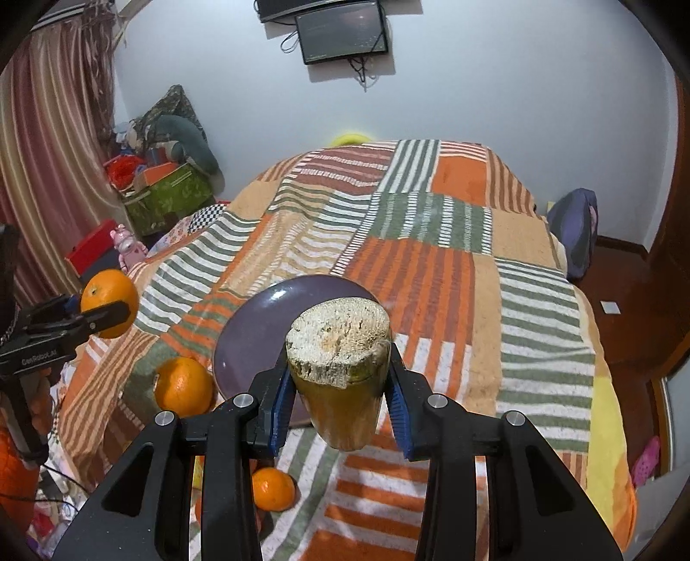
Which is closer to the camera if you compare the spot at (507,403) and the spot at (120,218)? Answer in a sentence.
The nearer one is the spot at (507,403).

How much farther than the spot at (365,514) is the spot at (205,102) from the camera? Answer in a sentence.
The spot at (205,102) is 102.3 cm farther back.

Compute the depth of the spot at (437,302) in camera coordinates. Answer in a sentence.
The camera is 28.3 cm from the spot at (437,302).

